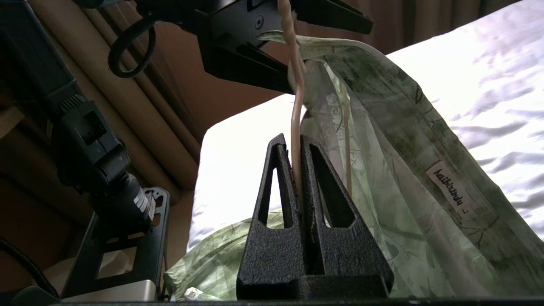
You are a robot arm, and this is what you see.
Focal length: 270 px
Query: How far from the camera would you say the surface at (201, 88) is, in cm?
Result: 139.4 cm.
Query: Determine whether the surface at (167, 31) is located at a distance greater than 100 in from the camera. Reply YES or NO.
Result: NO.
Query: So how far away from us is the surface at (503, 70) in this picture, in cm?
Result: 54.2 cm.
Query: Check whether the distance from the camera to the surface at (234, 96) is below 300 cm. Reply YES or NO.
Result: YES.
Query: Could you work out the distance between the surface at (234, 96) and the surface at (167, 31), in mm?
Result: 442 mm.
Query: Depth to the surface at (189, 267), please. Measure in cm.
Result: 45.9 cm.
